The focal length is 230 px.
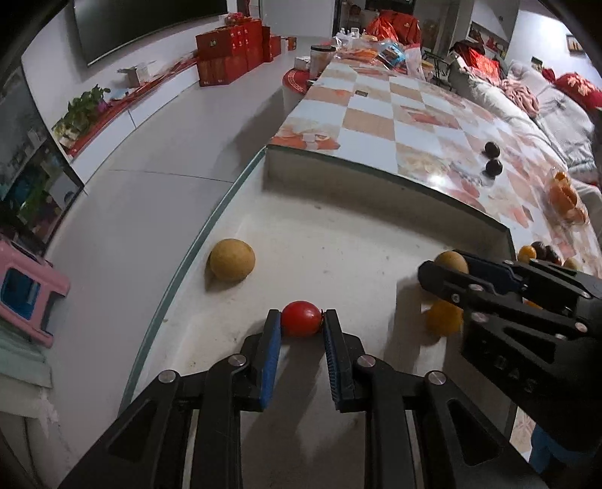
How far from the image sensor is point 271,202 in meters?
0.172

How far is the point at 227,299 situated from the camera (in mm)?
135

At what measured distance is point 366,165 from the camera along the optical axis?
15.6 centimetres

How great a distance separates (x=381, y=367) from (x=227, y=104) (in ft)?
5.859

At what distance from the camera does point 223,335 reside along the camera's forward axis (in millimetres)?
124

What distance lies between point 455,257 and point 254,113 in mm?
1513

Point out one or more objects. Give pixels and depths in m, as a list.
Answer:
- orange fruit (444, 318): 0.114 m
- red cherry tomato (302, 318): 0.113 m
- white tray (338, 225): 0.164 m
- tan round fruit (231, 260): 0.127 m

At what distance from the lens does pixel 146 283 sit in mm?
724

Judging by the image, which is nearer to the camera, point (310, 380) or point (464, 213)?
point (310, 380)

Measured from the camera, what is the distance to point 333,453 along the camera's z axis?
9.2 centimetres

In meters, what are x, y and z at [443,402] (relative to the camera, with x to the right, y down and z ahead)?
(0.043, 0.045, 0.052)

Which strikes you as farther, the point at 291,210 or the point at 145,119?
the point at 145,119

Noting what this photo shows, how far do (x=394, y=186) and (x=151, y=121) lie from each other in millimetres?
1895

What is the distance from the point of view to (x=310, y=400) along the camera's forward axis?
4.26 inches

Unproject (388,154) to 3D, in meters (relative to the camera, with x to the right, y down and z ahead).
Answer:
(0.090, -0.109, 0.217)

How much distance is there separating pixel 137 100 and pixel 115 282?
1292 millimetres

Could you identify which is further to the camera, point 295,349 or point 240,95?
point 240,95

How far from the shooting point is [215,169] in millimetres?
990
